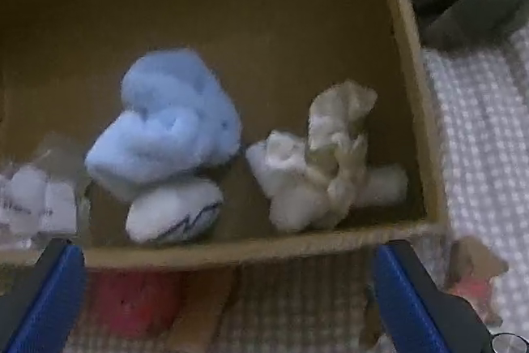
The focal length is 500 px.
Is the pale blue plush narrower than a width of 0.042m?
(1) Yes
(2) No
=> 2
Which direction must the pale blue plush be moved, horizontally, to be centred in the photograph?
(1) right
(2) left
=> 1
